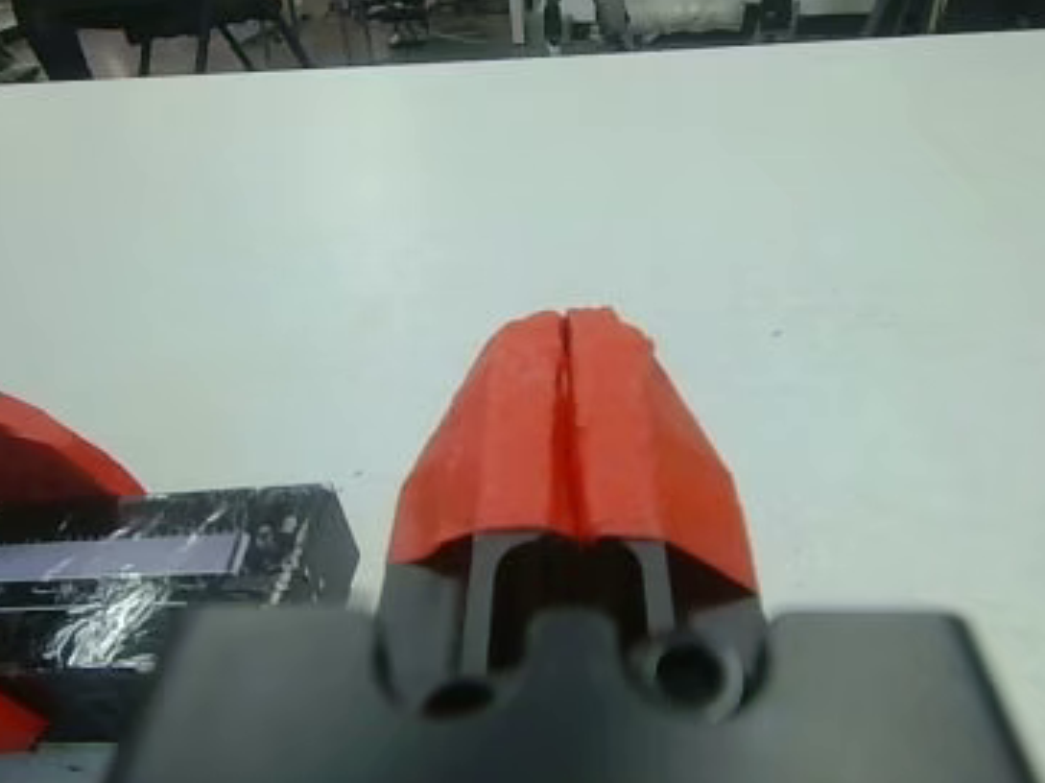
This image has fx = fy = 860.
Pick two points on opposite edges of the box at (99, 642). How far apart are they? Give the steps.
True size ≈ 5.4 cm
Edges: (89, 505), (106, 738)
Apparent size = √((106 - 89)² + (738 - 505)²) = 234 px
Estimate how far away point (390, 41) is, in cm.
350.4
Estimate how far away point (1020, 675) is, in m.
0.180
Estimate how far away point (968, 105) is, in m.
0.495
